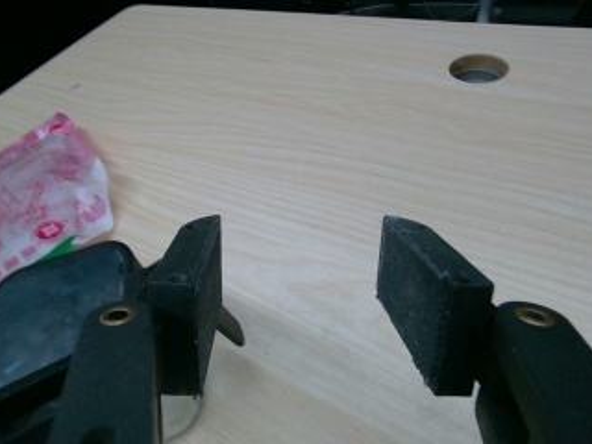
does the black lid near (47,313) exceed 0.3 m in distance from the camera No
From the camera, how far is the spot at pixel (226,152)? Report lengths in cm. 35.6 cm
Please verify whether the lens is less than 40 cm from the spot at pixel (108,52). No
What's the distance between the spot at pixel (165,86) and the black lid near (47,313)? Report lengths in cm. 34.3 cm
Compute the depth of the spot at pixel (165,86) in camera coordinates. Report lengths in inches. 17.7 in
